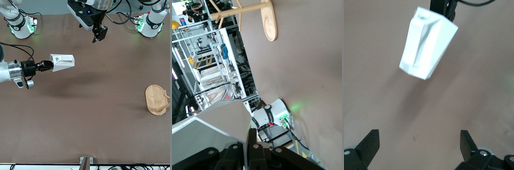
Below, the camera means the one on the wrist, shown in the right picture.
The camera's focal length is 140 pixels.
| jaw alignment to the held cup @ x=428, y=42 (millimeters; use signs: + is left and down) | (-10, -146) |
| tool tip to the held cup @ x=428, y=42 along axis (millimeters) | 155 |
